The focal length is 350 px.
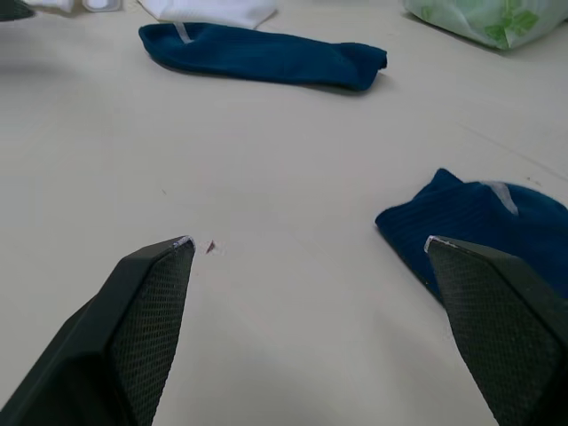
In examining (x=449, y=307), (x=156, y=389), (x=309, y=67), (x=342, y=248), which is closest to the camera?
(x=156, y=389)

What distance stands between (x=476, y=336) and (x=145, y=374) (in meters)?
0.07

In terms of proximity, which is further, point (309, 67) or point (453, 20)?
point (453, 20)

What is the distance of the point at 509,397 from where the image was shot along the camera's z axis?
0.222 feet

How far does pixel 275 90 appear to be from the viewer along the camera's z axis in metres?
0.29

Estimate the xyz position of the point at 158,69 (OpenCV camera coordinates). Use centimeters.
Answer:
(-10.6, -11.9, 28.5)

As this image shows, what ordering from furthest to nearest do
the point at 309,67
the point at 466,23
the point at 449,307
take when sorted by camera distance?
the point at 466,23 → the point at 309,67 → the point at 449,307

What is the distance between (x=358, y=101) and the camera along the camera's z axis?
28.9cm

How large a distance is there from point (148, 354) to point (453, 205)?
18.1 centimetres

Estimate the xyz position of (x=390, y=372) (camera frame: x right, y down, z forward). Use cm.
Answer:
(3.7, 5.6, 12.3)

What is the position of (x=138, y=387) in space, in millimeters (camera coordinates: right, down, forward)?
(-28, 32, 64)

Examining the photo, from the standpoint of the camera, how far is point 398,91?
1.017 ft

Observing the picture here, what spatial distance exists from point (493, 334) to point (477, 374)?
0.041 ft

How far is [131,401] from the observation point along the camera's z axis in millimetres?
61

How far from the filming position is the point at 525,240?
0.607 ft

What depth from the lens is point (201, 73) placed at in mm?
289

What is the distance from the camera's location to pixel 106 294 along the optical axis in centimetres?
6.5

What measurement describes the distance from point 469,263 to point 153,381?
75 millimetres

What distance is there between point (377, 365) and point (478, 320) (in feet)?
0.20

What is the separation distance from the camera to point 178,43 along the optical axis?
301 millimetres

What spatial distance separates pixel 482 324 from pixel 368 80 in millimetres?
259

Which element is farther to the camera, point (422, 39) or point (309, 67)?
point (422, 39)

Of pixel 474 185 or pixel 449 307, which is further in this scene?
pixel 474 185
